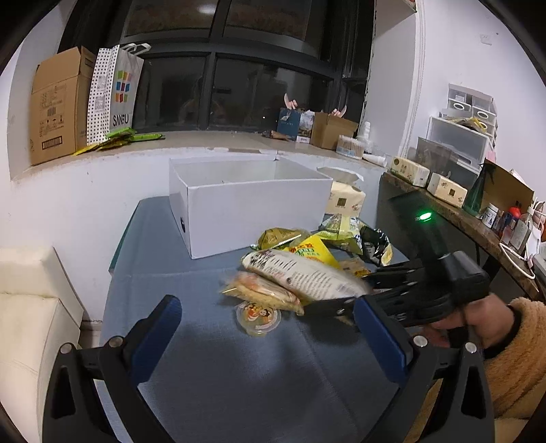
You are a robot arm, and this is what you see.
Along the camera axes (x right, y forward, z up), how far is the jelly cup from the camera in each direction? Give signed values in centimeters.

(-1.2, 21.4, -8.5)

